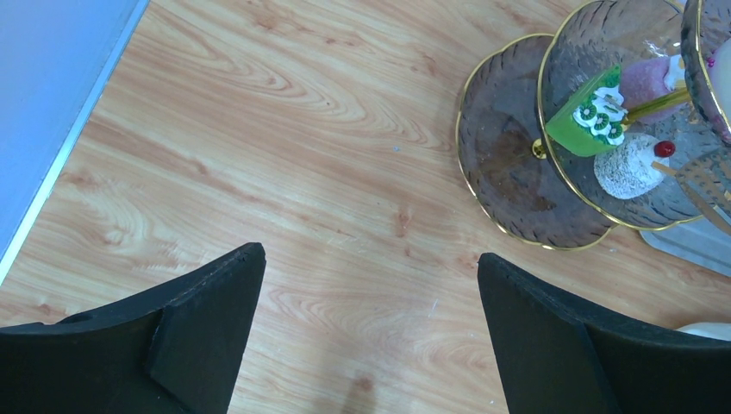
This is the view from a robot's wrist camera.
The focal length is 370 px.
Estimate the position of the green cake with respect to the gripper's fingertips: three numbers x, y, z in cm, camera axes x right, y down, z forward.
16.4, -8.1, 13.5
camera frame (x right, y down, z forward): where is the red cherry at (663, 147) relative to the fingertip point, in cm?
22.9, -6.8, 13.8
